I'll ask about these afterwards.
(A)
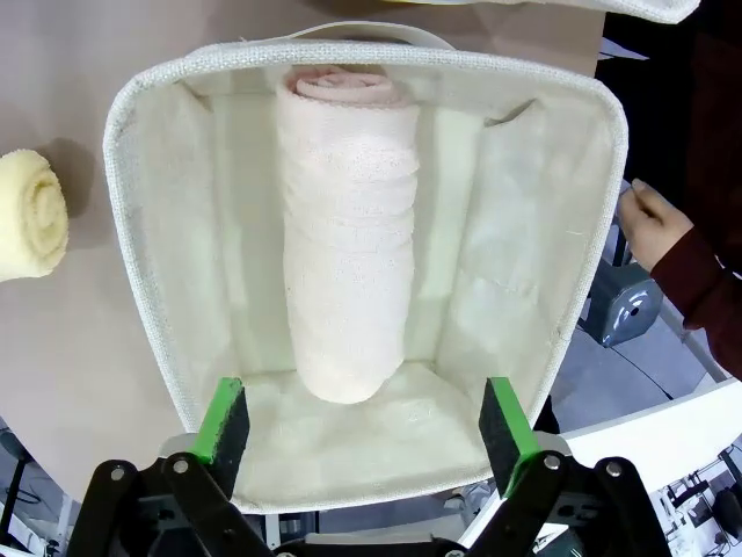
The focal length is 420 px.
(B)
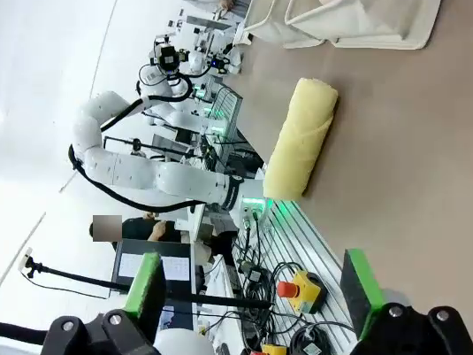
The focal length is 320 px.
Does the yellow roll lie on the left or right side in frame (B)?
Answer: right
